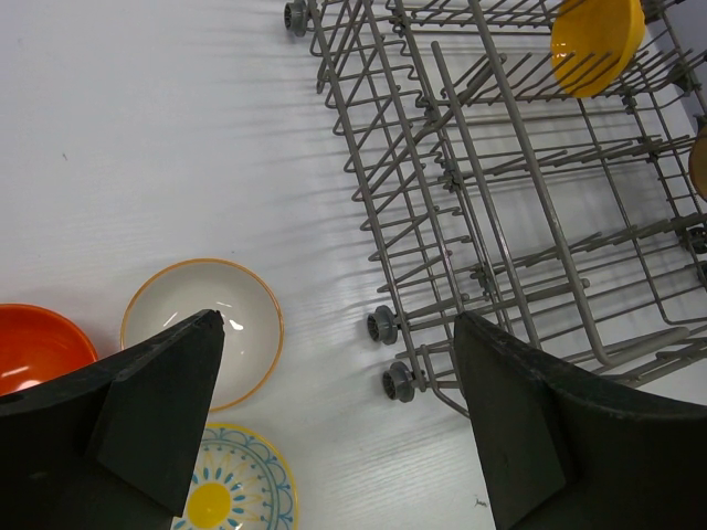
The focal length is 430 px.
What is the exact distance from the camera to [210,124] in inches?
15.96

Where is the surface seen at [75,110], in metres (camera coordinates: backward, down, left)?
(-0.371, -0.139, 0.243)

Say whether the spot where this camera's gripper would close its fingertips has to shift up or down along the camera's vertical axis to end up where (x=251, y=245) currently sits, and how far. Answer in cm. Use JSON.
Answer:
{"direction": "up", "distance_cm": 3.9}

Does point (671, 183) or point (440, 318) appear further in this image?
point (671, 183)

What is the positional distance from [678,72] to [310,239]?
0.525m

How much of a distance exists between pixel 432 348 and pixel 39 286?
0.329 m

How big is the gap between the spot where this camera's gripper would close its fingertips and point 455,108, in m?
0.151

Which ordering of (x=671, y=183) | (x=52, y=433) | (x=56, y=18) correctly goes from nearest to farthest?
(x=52, y=433) < (x=56, y=18) < (x=671, y=183)

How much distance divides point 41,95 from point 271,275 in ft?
0.813

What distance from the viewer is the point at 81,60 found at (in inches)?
15.09

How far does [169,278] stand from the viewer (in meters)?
0.319

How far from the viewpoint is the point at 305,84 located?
449mm

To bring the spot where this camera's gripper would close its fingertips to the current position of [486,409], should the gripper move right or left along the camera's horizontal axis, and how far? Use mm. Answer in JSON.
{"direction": "right", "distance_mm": 41}

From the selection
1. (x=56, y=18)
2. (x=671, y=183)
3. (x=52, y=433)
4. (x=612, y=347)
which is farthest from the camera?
(x=671, y=183)

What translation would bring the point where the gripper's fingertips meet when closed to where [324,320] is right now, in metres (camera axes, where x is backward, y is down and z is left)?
(-0.241, 0.028, 0.023)

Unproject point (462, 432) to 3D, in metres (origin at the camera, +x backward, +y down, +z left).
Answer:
(-0.403, 0.151, -0.099)

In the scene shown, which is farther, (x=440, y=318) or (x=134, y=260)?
(x=440, y=318)

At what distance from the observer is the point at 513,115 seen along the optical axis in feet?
0.674

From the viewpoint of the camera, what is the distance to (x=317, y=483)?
1.161 ft

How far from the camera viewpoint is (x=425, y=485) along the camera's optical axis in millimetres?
380

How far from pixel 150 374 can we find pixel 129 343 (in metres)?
0.237

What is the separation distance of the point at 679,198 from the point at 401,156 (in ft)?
1.487

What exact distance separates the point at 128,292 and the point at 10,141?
15.7cm

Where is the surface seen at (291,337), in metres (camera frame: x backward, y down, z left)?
(-0.378, 0.058, 0.057)

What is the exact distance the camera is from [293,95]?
1.448ft

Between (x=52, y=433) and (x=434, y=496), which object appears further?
(x=434, y=496)

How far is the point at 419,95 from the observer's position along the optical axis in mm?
468
